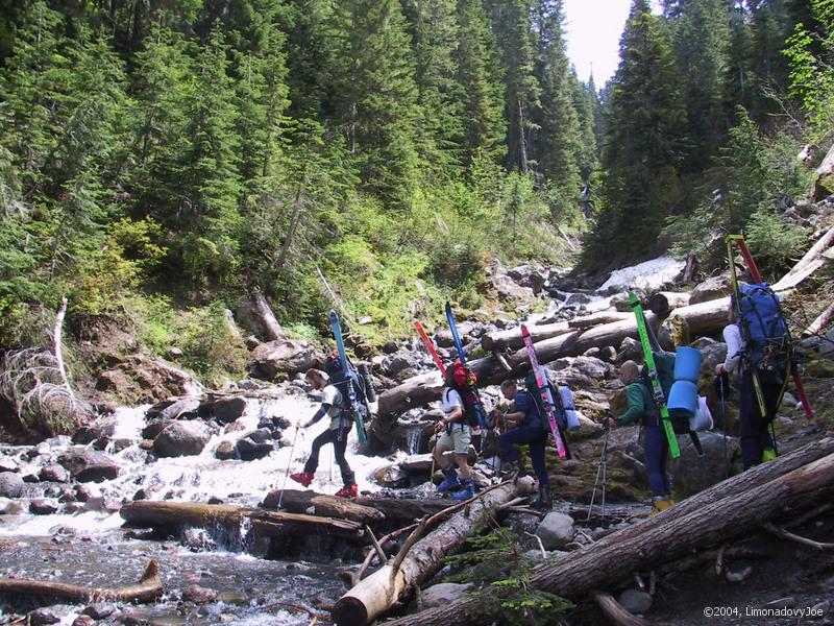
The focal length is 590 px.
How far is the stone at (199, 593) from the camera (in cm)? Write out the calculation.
Edge pixels: (182, 590), (216, 600)
True size ≈ 40.7 cm
Size in pixels = √((216 − 182)² + (600 − 590)²) = 35 px
Depth = focal length × true size / size in pixels = 590 × 40.7 / 35 = 686.1 cm
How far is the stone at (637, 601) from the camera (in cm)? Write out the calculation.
Edge pixels: (617, 600), (653, 600)
True size ≈ 25.8 cm
Size in pixels = 653 − 617 = 36 px
Depth = focal length × true size / size in pixels = 590 × 25.8 / 36 = 422.8 cm
